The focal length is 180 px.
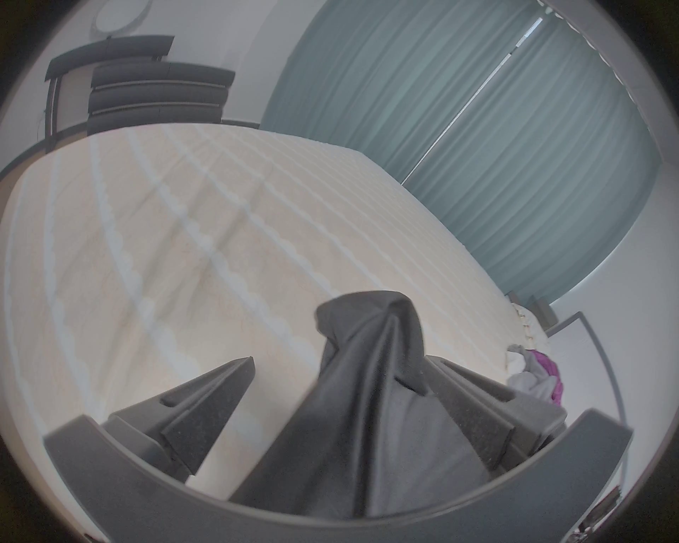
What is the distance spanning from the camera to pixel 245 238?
18.6 centimetres

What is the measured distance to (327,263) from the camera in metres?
0.232

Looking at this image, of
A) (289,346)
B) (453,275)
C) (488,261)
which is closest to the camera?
(289,346)

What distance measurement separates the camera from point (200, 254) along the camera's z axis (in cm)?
14.5

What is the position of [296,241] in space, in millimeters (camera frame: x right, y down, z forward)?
(-54, -38, 226)

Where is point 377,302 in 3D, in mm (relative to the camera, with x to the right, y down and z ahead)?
(35, 28, 161)

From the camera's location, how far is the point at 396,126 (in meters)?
1.110

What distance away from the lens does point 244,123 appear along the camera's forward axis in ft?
4.774

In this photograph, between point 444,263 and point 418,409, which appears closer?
point 418,409

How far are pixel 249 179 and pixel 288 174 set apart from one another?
10.2 cm

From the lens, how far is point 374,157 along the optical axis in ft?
4.261

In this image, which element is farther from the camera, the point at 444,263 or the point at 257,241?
the point at 444,263

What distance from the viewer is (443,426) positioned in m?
0.162

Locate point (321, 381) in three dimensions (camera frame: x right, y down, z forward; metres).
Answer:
(-0.013, 0.082, 0.125)

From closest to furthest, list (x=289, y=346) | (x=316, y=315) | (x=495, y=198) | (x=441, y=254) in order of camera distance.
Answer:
(x=289, y=346), (x=316, y=315), (x=441, y=254), (x=495, y=198)

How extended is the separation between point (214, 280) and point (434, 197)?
1.485 meters

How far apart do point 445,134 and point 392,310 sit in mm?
1466

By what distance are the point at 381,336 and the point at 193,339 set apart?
0.155m

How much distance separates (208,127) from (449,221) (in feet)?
4.937

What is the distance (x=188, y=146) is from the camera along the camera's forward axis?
227mm

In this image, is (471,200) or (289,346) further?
(471,200)

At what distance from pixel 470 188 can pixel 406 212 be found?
90.8cm

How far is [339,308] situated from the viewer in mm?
163
